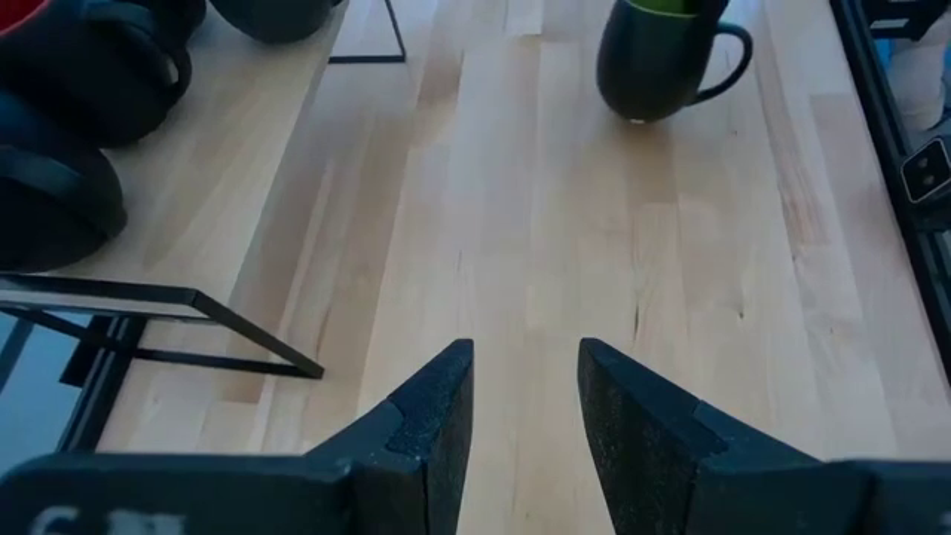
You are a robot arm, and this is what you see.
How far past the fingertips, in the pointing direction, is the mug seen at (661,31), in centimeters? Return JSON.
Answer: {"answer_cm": 35.2}
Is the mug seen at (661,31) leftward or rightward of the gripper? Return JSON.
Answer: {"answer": "right"}
